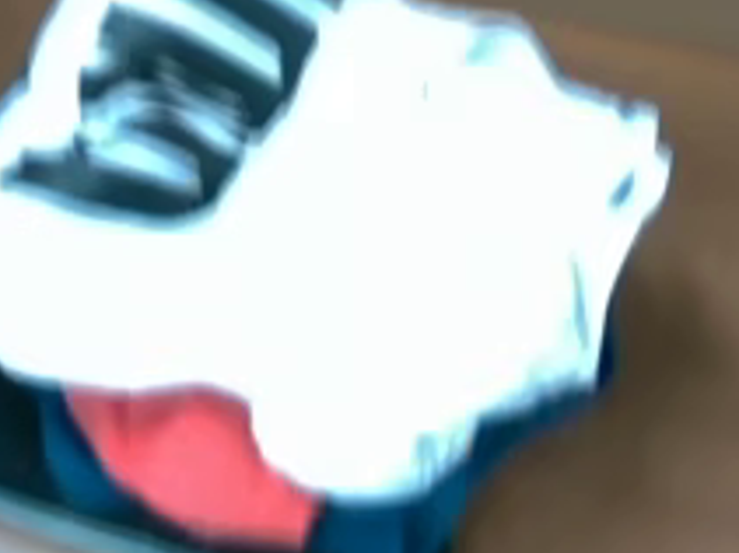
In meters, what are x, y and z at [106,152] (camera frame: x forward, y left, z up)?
(0.392, 0.091, 0.043)

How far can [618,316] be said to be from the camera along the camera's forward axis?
55.4 cm

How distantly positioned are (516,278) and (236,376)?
10.2cm

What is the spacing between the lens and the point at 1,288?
0.391 meters

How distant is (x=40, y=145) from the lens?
40.4 cm

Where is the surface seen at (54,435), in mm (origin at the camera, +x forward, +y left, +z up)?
(440, 121, -61)

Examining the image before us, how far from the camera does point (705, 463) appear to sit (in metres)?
0.514

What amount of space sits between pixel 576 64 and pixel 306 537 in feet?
1.134

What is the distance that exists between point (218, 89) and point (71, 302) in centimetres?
10.1

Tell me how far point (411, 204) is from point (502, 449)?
0.366 ft

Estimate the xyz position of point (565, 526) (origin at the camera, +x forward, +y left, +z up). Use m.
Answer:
(0.497, -0.084, -0.107)

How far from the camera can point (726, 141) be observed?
2.011 ft

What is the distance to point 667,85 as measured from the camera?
63.5 cm

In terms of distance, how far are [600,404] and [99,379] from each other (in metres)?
0.244

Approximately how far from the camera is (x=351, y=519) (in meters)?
0.414

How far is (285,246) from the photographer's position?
39.2 centimetres

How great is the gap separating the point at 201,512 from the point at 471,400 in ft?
0.336

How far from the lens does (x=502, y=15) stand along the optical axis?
2.206 ft
